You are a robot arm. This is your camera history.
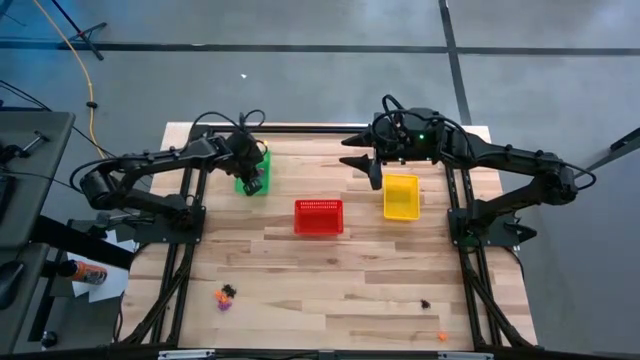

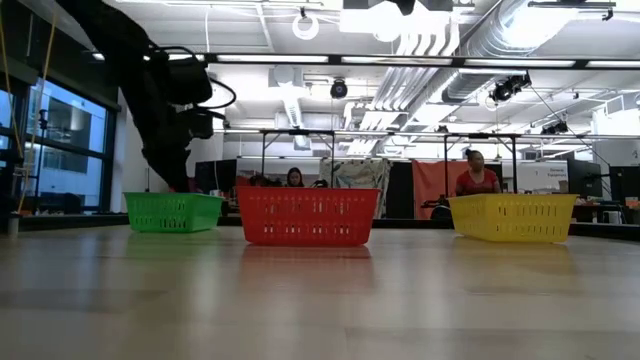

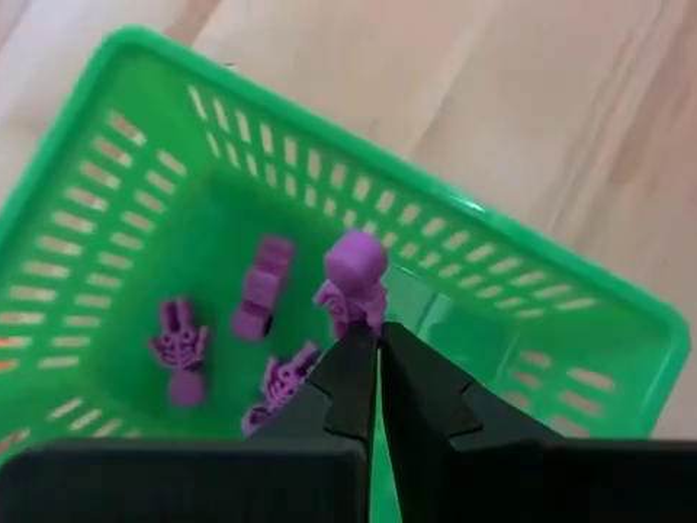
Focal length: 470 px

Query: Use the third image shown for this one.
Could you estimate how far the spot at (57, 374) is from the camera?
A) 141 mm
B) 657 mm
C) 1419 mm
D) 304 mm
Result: A
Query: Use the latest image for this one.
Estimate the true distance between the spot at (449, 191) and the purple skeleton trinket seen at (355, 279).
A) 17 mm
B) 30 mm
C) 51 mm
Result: B
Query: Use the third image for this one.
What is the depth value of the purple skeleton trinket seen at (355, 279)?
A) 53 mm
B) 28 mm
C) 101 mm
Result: C
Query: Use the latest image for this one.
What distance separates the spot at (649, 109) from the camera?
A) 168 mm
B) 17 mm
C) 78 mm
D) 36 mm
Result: A
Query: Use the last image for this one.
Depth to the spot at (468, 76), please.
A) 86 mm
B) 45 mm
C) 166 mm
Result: C
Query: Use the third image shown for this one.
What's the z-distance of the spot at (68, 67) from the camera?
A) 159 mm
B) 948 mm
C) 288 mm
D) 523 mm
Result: A
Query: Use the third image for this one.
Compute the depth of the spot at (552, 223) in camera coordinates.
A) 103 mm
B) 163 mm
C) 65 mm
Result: B
